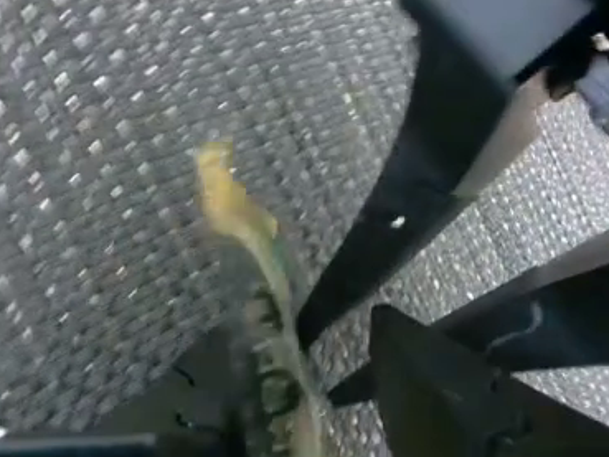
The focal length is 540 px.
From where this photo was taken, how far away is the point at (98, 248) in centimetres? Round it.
approx. 11 cm
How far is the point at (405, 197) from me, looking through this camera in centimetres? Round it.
approx. 11 cm
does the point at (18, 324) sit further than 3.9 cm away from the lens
yes
